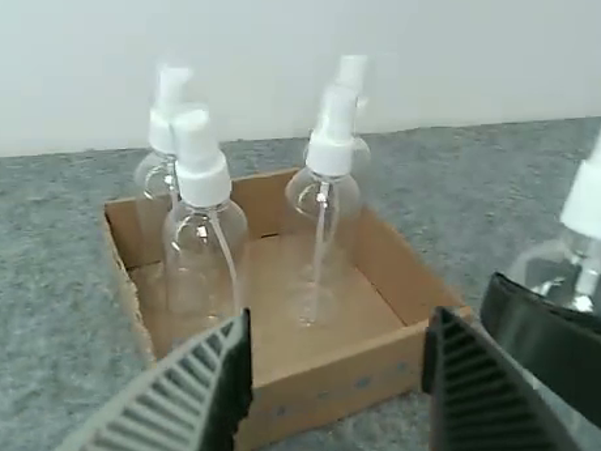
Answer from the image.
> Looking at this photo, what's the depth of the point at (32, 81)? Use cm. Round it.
53 cm
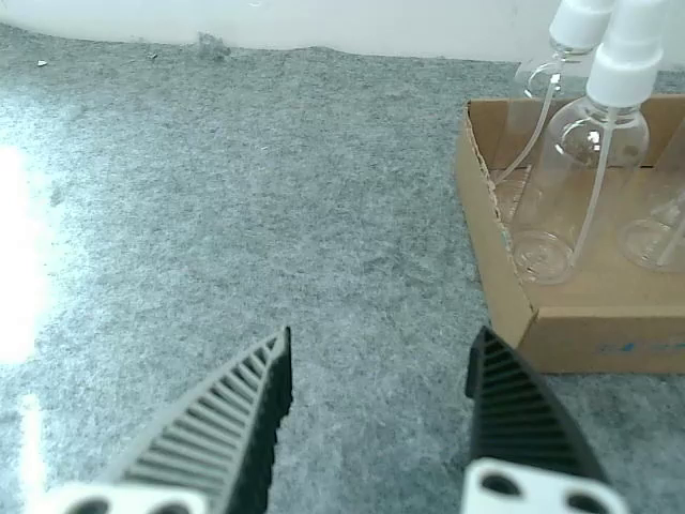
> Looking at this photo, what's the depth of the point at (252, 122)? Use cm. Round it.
39 cm
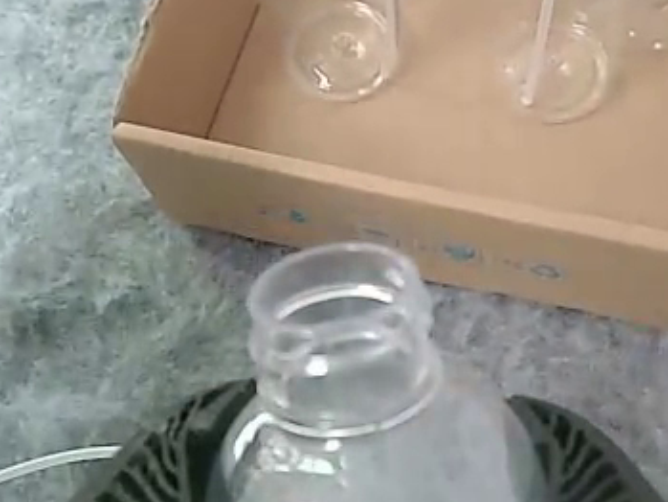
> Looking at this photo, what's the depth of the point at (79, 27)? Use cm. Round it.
32 cm
